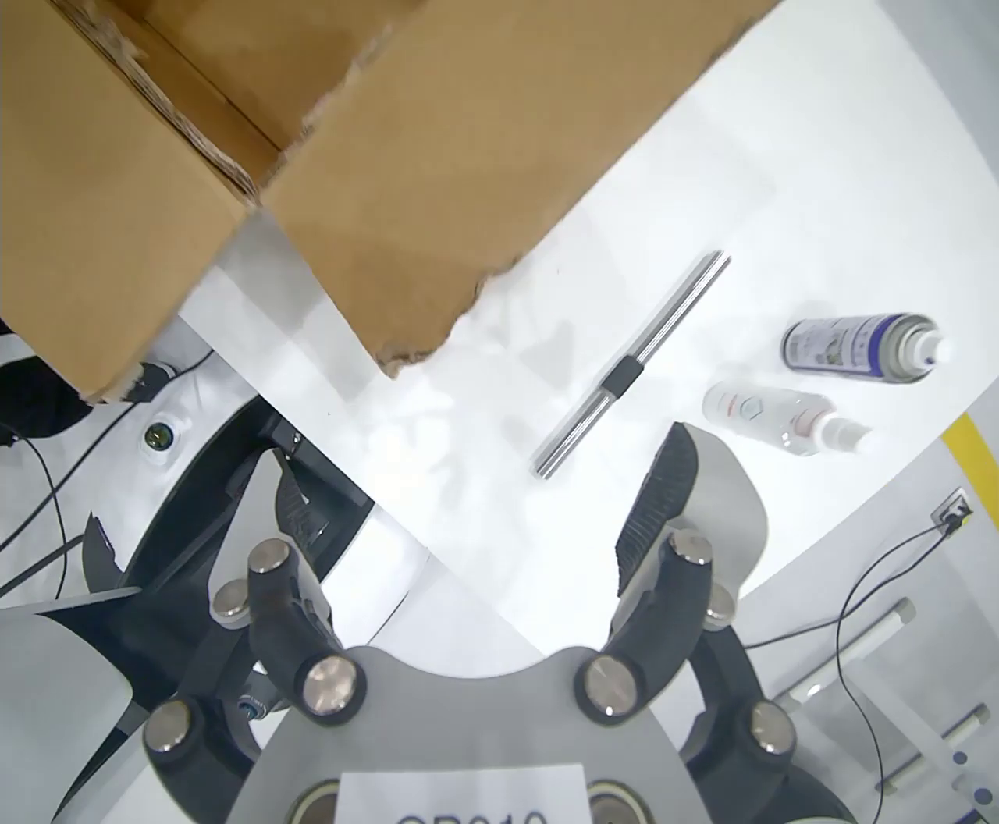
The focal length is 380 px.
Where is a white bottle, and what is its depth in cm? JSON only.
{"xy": [792, 421], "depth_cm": 21.7}
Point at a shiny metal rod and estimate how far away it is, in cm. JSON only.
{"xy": [712, 264], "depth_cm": 30.1}
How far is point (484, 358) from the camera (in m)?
0.327
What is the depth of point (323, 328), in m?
0.330
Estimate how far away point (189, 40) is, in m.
0.285
